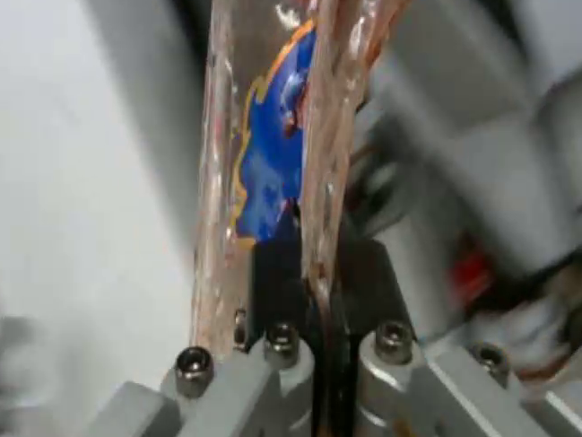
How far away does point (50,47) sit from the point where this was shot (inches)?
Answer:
I'd estimate 28.2 inches.
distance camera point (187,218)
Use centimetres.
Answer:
I'd estimate 76.3 centimetres.
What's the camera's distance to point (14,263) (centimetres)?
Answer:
It's 87.8 centimetres away.
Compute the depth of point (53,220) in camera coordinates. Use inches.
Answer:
32.0 inches or so.
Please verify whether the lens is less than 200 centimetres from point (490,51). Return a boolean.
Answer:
True
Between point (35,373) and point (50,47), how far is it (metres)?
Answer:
approx 0.428 metres
